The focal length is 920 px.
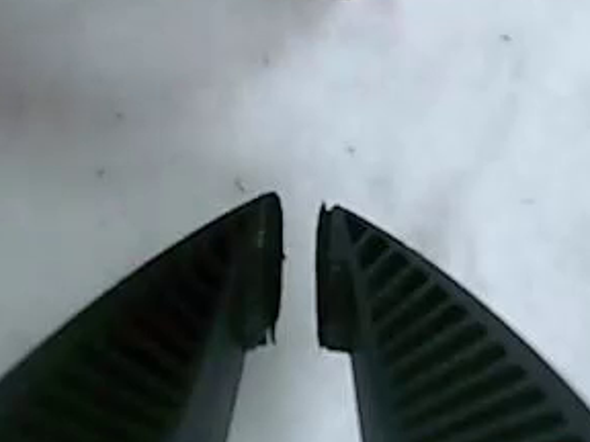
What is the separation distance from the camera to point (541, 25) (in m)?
0.162

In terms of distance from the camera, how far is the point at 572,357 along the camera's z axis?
0.163 meters

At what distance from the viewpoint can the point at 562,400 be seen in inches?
3.89

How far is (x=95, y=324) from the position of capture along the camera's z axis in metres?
0.113

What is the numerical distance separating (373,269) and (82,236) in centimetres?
6.3

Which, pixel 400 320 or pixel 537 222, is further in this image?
pixel 537 222

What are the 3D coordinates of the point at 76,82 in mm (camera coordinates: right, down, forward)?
(-39, -25, 164)

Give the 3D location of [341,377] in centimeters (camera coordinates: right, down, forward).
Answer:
(0.8, 2.7, 16.3)

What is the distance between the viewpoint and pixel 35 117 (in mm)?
165

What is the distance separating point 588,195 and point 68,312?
0.306ft

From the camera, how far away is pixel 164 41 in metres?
0.164

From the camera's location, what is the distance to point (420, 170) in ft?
0.532

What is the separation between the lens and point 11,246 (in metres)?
0.165

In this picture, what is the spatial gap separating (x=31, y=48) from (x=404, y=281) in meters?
0.085

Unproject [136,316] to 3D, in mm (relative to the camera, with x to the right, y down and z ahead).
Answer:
(-19, 11, 115)

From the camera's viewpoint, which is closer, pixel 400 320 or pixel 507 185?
pixel 400 320

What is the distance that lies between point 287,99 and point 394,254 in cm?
4.9

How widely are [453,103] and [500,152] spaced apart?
0.012 m

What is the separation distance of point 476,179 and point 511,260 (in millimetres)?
16

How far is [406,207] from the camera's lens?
0.163 meters
